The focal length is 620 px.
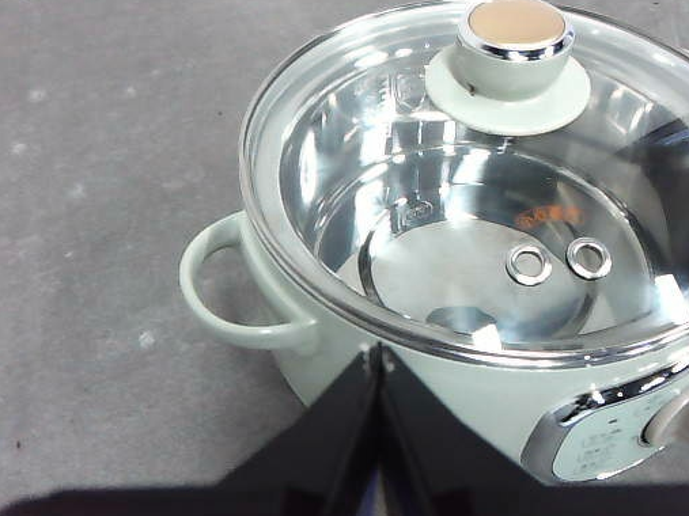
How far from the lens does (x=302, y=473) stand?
0.08 meters

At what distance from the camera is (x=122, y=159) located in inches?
19.62

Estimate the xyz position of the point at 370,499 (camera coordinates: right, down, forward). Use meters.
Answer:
(0.005, 0.045, 0.115)

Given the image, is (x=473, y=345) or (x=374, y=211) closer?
(x=473, y=345)

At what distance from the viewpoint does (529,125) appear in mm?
234

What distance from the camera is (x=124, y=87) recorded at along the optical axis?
0.56 metres

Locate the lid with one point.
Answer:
(504,174)

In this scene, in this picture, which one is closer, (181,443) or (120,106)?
(181,443)

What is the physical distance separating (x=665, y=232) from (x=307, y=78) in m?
0.20

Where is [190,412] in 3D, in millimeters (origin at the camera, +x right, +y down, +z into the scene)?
(-86, 87, 357)

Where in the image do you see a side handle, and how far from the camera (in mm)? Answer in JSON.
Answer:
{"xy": [205, 315], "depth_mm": 248}

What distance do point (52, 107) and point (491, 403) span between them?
478 millimetres

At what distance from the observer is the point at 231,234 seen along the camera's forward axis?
0.28 meters

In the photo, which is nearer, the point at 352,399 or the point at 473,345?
the point at 352,399

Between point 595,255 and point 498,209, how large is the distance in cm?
5.9

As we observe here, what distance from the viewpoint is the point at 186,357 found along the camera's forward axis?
1.249 ft

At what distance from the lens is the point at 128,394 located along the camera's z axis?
1.205ft

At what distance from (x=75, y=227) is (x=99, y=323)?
92mm

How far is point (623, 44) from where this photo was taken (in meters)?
0.32
